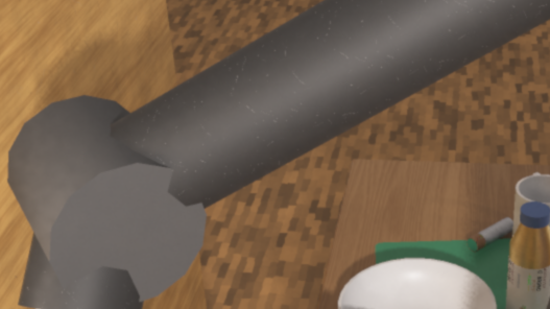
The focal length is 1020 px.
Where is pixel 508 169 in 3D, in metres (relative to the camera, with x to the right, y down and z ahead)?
(0.314, 0.020, 1.355)

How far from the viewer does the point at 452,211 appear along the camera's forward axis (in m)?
1.27

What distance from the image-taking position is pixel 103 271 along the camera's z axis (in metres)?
0.56

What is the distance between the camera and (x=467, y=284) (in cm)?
109.0

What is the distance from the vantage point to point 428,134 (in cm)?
289.1

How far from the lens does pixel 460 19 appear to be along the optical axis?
1.697 feet

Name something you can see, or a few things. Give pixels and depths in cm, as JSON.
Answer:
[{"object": "battery", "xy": [489, 234], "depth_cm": 119.6}]

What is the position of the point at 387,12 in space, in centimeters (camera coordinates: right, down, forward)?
(5.8, -7.3, 52.4)

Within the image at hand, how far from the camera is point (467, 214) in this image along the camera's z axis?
4.156 ft

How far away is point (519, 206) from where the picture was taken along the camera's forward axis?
1.16 meters

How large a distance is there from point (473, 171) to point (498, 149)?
1.47 m

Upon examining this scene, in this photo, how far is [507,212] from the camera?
4.148ft
